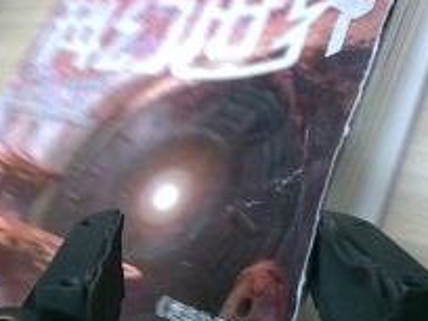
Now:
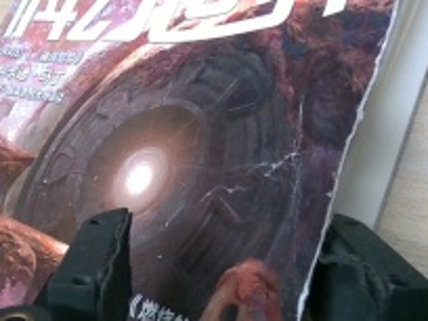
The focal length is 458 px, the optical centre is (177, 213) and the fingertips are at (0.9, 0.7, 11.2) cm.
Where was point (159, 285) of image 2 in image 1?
[185, 287]
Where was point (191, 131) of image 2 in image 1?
[215, 156]
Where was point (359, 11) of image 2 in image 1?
[352, 50]
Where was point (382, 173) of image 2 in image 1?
[380, 193]
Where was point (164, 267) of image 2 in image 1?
[189, 272]
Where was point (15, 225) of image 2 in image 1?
[44, 235]
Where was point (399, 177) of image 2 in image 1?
[394, 197]
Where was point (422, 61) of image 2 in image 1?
[412, 98]
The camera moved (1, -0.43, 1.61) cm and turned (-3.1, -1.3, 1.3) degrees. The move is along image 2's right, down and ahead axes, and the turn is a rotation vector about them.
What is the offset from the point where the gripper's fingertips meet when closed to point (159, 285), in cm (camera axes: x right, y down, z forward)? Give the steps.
Match in image 1: (185, 287)
Lens distortion: small
Corrected for the turn = (185, 287) rotated by (3.1, 1.3, -1.3) degrees = (197, 261)
Shift in x = 197 - 159 = 38 px
Pixels from centre = 197 - 177 = 20 px
Depth = (focal length * move right - pixels from centre * move ahead) / shift = (458 * 1 - 20 * 1.61) / 38 = (458 - 32.2) / 38 = 425.8 / 38 = 11.2 cm
Right of the camera = (x - centre x) * depth / focal length = (159 - 177) * 11.2 / 458 = -0.4 cm
Down from the camera = (y - centre y) * depth / focal length = (285 - 213) * 11.2 / 458 = 1.8 cm
Offset = (right, down, depth) - fingertips = (-0.4, 1.8, 11.2) - (0.9, 0.7, 11.2) = (-1.3, 1.1, 0.0) cm
Would the fingertips close on that exact spot? maybe
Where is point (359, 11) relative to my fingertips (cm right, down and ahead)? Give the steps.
Match in image 1: (352, 50)
Lens distortion: small
Corrected for the turn = (352, 50) rotated by (3.1, 1.3, -1.3) degrees = (364, 16)
Shift in x = 364 - 359 = 5 px, too small to triangulate
Depth by eye ~ 10.6 cm
Right of the camera = (x - centre x) * depth / focal length = (359 - 177) * 10.6 / 458 = 4.2 cm
Down from the camera = (y - centre y) * depth / focal length = (11 - 213) * 10.6 / 458 = -4.7 cm
Offset = (right, down, depth) - fingertips = (4.2, -4.7, 10.6) - (0.9, 0.7, 11.2) = (3.3, -5.4, -0.6) cm
Would the fingertips close on that exact spot? no
